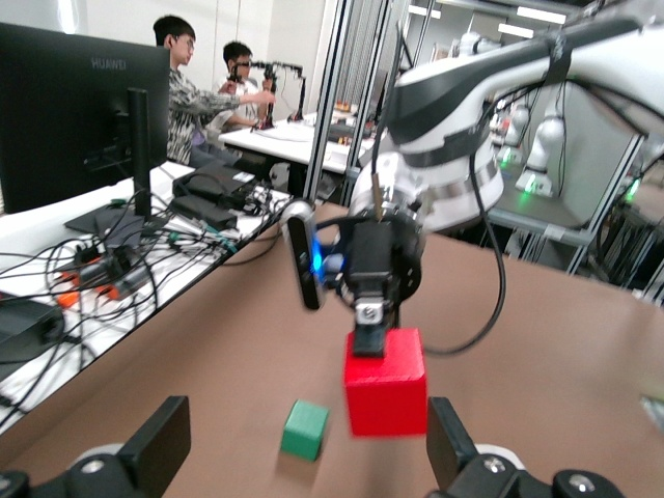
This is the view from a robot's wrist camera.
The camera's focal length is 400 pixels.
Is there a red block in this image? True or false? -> true
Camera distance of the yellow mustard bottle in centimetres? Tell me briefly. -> I can't see the yellow mustard bottle here.
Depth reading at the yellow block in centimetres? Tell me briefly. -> I can't answer that: there isn't a yellow block in the photo.
